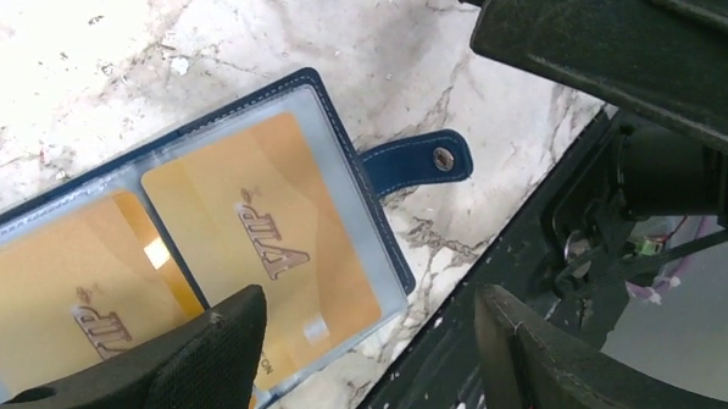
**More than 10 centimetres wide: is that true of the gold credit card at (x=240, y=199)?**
no

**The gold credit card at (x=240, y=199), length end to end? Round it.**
roughly 8 centimetres

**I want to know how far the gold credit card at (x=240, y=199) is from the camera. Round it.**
roughly 18 centimetres

